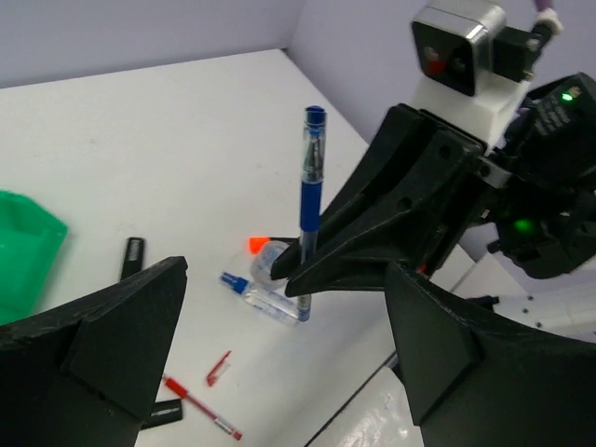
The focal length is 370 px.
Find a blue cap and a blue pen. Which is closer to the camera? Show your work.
Blue cap: at (237, 283), depth ~ 52.3 cm
Blue pen: at (315, 120), depth ~ 14.7 cm
Comparison: 14.7 < 52.3
Answer: blue pen
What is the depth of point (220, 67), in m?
0.798
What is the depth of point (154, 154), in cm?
61.4
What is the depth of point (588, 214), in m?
0.263
